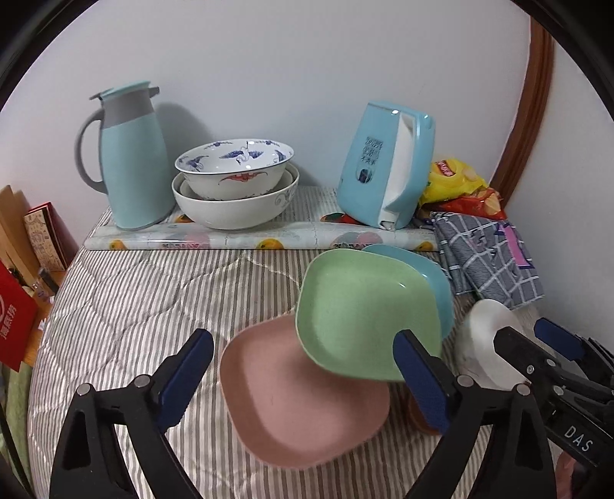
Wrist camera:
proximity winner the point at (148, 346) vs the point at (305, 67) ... The point at (148, 346)
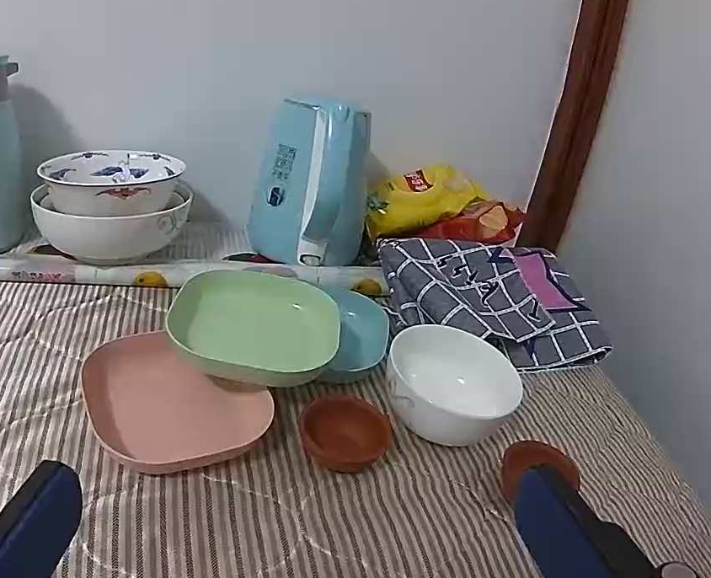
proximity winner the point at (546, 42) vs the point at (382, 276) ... The point at (382, 276)
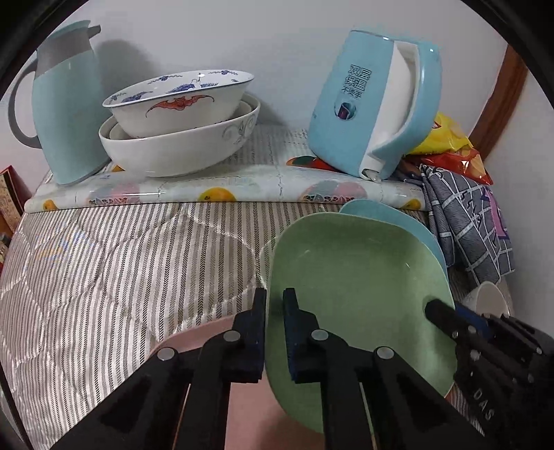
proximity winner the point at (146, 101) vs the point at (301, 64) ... The point at (146, 101)
